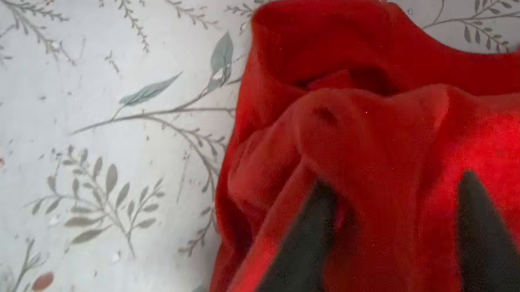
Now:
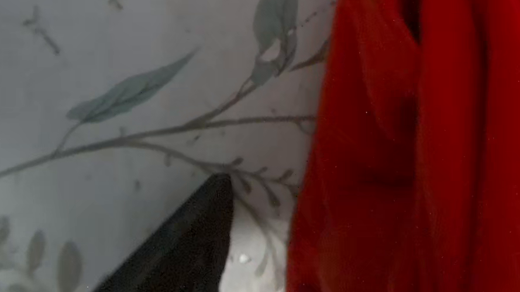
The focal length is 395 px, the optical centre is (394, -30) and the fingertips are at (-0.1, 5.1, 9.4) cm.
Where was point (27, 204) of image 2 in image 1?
[96, 143]
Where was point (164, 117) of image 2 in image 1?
[163, 105]
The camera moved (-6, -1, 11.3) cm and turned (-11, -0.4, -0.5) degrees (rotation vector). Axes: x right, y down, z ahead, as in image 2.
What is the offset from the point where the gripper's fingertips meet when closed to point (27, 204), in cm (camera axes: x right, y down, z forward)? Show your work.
Same point in image 1: (96, 143)
Lens distortion: small
Corrected for the turn = (96, 143) rotated by (11, 0.4, 0.5) degrees = (117, 56)
Shift in y = 56 − 204 = -148 px
Pixels from centre = 56 − (-30) = 86 px
Depth = (focal length × move down − pixels from centre × move ahead) / shift = (395 × (-1) − 86 × 11.3) / (-148) = (-395 − 971.8) / (-148) = -1366.8 / (-148) = 9.2 cm
Right of the camera ≈ -8.6 cm
Down from the camera ≈ 5.2 cm
Offset = (right, down, depth) − fingertips = (-8.6, 5.2, 9.2) − (-0.1, 5.1, 9.4) = (-8.5, 0.1, -0.2) cm
Is that point where the fingertips would close? no
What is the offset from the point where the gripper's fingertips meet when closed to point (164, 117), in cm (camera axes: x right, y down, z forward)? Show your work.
Same point in image 1: (163, 105)
Lens distortion: small, but non-square pixels can throw off triangulation
Estimated depth ≈ 9.4 cm
Right of the camera ≈ -5.5 cm
Down from the camera ≈ 3.3 cm
Offset = (right, down, depth) − fingertips = (-5.5, 3.3, 9.4) − (-0.1, 5.1, 9.4) = (-5.4, -1.8, 0.0) cm
Is that point where the fingertips would close? no
